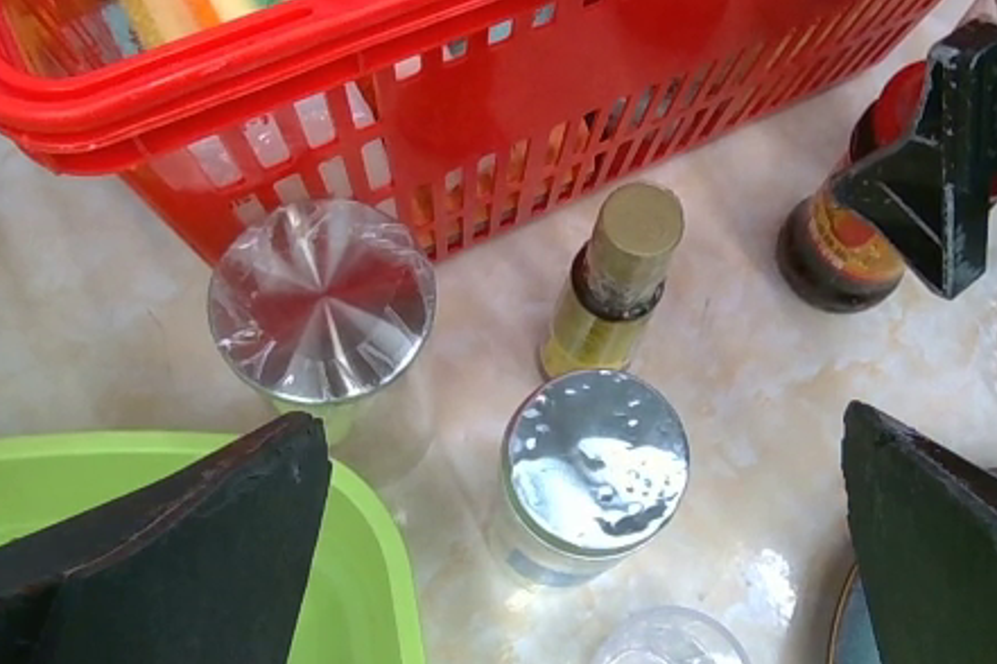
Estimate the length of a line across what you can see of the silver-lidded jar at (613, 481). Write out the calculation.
Physical size ≈ 5.6 cm
Edge pixels: (501, 467), (683, 490)
Apparent size = sqrt((683 - 501)^2 + (490 - 467)^2) = 183 px
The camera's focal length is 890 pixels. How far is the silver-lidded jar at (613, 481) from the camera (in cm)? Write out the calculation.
Depth = focal length * physical size / apparent size = 890 * 5.6 / 183 = 27.2 cm
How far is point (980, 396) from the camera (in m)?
0.459
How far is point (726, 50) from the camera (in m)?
0.374
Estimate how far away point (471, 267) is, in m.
0.448
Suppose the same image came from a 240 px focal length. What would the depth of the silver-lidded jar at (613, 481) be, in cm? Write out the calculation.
Depth = focal length * physical size / apparent size = 240 * 5.6 / 183 = 7.3 cm
